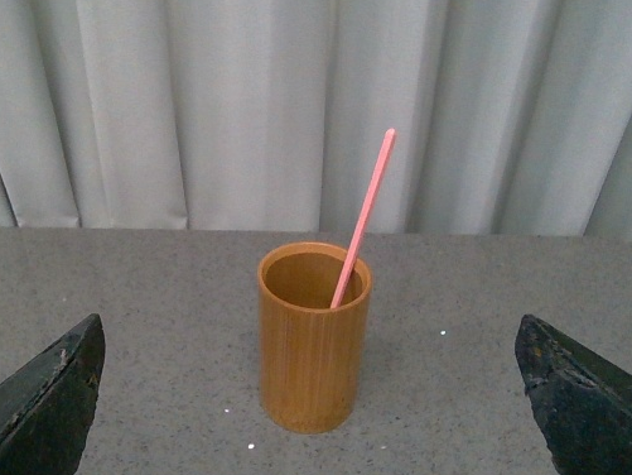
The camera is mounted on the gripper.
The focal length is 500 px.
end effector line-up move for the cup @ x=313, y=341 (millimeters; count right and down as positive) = +29, +179
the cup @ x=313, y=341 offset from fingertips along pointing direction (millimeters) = 180
